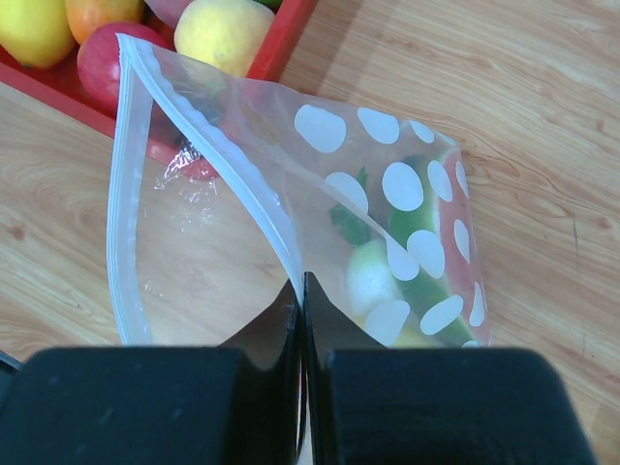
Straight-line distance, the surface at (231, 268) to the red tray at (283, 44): 20 centimetres.
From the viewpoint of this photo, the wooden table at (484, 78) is 33 centimetres away.
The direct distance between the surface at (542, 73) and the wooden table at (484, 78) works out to 5 centimetres.
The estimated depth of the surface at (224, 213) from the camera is 35 centimetres.
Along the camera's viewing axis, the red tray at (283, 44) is 28 centimetres out.
